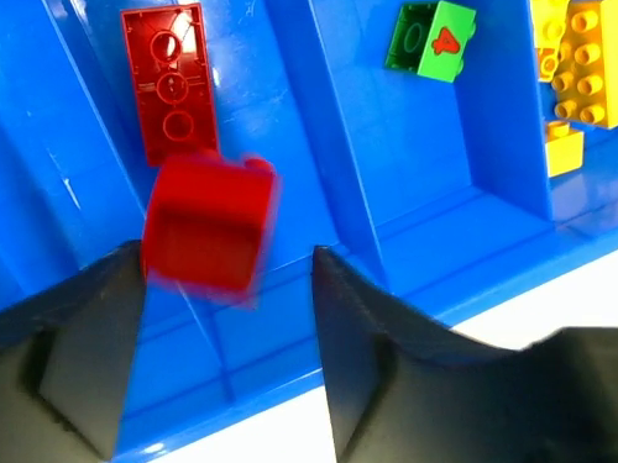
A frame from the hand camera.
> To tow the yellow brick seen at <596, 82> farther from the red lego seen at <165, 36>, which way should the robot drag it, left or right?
right
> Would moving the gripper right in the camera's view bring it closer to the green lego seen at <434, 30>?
yes
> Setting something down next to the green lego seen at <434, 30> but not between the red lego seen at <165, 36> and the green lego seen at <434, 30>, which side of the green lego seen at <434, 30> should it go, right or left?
right
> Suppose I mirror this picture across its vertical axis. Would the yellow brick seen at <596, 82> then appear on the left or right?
left
